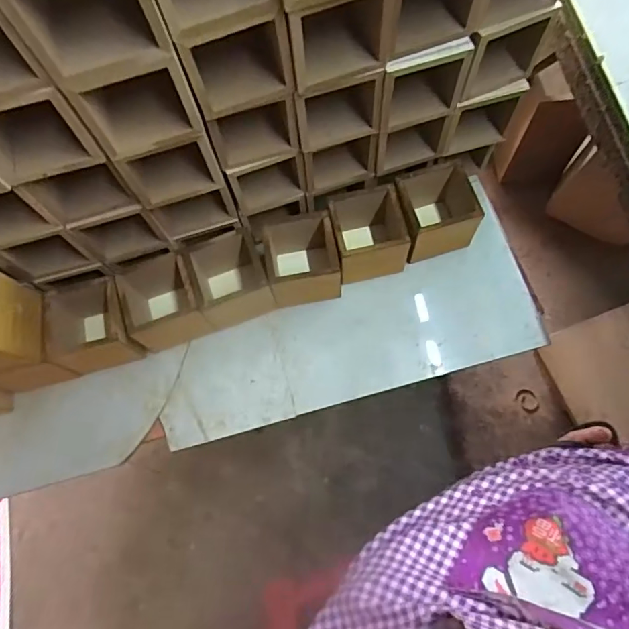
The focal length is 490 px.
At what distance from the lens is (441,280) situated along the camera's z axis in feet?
2.271

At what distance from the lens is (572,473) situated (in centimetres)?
44.9

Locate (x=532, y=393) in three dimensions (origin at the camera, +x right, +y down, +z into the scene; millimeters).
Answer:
(508, 184, 1139)

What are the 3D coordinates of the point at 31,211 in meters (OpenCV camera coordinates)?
(-0.299, -0.109, 0.516)

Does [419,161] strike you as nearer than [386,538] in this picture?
No

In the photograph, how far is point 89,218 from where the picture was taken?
0.539m

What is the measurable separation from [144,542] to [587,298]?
113.9 centimetres

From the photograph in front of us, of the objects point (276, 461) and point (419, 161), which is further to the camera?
point (276, 461)

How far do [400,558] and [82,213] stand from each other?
47.1cm

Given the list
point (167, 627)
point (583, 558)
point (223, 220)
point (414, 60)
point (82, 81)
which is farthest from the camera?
point (167, 627)

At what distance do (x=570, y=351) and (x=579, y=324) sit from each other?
6.9 cm

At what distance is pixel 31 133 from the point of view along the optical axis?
457mm

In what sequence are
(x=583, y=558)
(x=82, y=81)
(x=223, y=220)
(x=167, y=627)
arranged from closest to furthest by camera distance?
(x=82, y=81) < (x=583, y=558) < (x=223, y=220) < (x=167, y=627)

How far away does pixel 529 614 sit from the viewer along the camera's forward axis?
1.196 ft

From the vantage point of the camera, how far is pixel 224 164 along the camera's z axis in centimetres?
54.3

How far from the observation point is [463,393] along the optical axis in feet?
3.735

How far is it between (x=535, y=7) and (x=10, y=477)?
806 mm

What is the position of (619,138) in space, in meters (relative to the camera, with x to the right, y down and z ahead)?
(0.303, -0.175, 0.484)

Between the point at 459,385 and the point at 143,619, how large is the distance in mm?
841

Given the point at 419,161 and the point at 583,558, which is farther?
the point at 419,161

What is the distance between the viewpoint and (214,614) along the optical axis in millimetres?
1024

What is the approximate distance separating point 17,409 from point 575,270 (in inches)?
46.16

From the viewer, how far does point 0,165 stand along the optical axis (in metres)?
0.423
